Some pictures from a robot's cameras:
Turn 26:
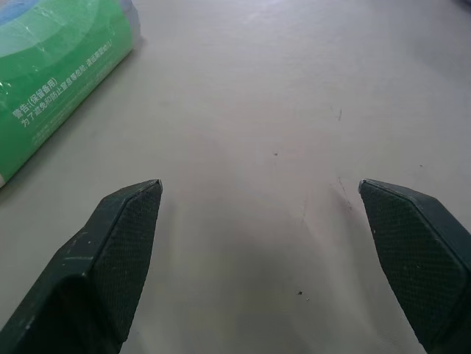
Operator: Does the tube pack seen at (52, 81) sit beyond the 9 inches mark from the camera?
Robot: no
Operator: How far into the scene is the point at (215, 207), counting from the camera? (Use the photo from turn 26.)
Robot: around 4.7 inches
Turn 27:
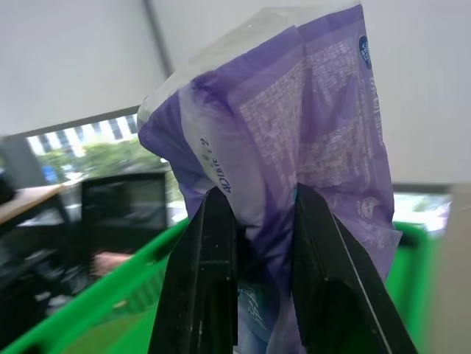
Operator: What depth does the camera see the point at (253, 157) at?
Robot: around 2.5 inches
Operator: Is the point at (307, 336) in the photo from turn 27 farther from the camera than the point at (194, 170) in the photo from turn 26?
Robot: no
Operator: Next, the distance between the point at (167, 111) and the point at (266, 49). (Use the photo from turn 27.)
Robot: around 1.1 inches
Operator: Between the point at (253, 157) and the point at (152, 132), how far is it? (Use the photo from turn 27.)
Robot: around 1.2 inches
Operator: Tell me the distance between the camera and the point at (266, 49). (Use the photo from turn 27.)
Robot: around 2.8 inches
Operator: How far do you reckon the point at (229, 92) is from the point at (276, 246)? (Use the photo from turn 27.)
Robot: around 1.5 inches
